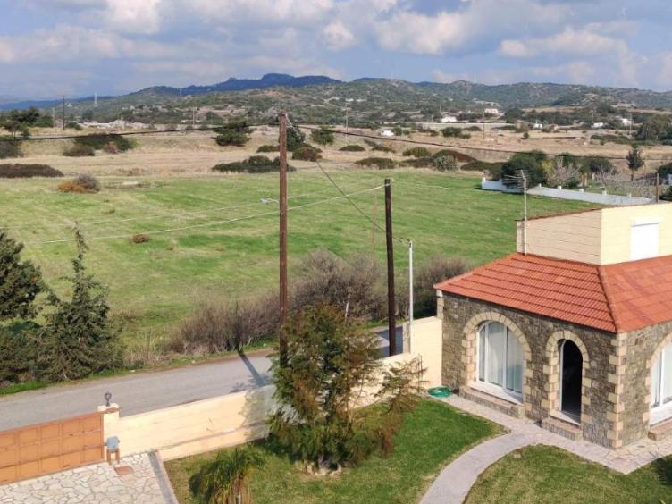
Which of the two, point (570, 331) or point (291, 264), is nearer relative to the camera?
point (570, 331)

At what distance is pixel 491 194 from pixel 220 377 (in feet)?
157

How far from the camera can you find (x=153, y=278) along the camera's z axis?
112 feet

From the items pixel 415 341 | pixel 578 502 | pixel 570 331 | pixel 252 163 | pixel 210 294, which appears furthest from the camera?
pixel 252 163

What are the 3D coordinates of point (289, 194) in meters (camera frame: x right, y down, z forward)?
(-3.82, -4.85, 57.42)

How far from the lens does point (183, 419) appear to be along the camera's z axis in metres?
16.7

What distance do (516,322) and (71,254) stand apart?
28115 millimetres

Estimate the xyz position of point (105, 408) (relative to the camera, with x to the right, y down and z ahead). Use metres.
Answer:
(-5.14, 3.47, 15.78)

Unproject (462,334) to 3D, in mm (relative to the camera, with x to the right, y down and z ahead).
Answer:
(3659, 2369, 19924)

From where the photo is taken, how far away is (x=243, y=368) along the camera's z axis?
22.7 meters

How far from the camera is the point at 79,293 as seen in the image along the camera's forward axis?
21.8 metres

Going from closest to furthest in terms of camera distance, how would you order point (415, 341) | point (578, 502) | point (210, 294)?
point (578, 502)
point (415, 341)
point (210, 294)

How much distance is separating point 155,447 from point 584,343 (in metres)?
10.4

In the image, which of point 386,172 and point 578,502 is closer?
point 578,502

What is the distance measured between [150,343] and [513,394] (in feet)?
42.2

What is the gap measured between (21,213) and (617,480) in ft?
145

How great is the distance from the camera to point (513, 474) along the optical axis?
15.4 meters

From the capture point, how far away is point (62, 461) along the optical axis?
15468 millimetres

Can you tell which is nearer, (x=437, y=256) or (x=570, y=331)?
(x=570, y=331)

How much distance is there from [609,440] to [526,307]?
362 centimetres

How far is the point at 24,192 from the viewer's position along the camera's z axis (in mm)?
55426

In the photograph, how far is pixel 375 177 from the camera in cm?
7010

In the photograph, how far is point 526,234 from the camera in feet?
66.6
